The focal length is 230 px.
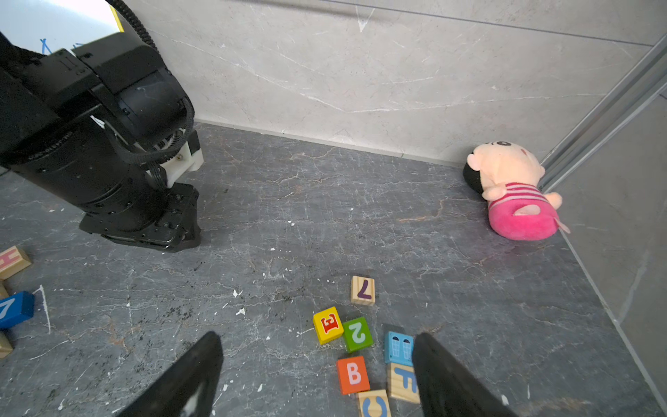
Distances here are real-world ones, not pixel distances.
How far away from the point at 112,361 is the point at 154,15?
1.713ft

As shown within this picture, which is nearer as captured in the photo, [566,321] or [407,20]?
[566,321]

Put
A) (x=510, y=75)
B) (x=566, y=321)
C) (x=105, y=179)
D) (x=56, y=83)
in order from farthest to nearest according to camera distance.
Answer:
(x=510, y=75)
(x=566, y=321)
(x=105, y=179)
(x=56, y=83)

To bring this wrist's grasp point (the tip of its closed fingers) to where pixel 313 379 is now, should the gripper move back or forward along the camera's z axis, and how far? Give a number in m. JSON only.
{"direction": "forward", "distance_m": 0.163}

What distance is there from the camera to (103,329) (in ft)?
0.891

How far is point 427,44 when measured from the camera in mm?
394

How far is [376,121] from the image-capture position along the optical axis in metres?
0.501

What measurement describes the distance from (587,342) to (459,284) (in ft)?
0.532

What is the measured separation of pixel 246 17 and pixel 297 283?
16.83 inches

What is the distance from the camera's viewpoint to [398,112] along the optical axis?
48.1 cm

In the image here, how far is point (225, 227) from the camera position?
14.48 inches

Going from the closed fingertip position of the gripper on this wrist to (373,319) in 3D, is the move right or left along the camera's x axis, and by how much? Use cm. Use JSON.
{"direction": "right", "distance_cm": 6.7}

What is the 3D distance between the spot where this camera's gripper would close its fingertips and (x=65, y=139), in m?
0.206

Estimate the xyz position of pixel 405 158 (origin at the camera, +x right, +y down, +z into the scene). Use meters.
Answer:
(0.184, -0.100, 0.506)

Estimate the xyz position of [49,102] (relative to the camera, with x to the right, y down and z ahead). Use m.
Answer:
(-0.167, -0.061, 0.143)

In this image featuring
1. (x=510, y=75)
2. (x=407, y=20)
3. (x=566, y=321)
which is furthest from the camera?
(x=510, y=75)

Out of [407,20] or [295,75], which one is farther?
[295,75]

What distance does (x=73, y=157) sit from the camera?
0.162 metres

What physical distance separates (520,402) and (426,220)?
238 millimetres

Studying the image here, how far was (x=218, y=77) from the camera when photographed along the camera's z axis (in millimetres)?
486

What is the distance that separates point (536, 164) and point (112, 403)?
2.148ft

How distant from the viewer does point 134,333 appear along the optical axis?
0.271 meters

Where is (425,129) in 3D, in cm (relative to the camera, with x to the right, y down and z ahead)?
(22.2, -15.8, 49.8)

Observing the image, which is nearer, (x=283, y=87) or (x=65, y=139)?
(x=65, y=139)

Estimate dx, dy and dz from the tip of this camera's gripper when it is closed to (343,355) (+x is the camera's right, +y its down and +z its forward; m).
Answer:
(0.026, 0.111, 0.180)

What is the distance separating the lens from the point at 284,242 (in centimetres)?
36.0

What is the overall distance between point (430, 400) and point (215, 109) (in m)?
0.598
